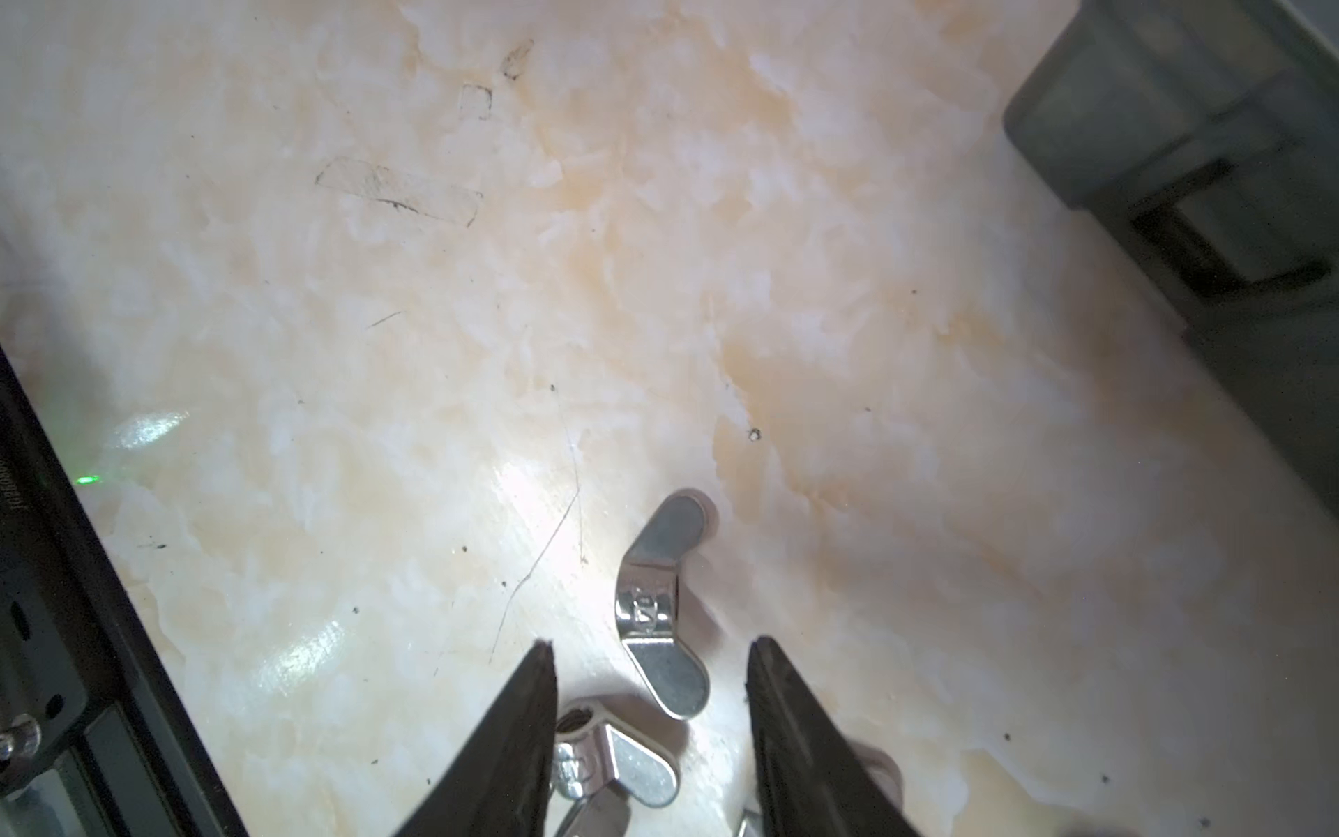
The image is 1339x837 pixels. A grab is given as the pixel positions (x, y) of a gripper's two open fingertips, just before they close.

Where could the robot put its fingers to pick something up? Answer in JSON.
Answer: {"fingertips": [[591, 596], [723, 596]]}

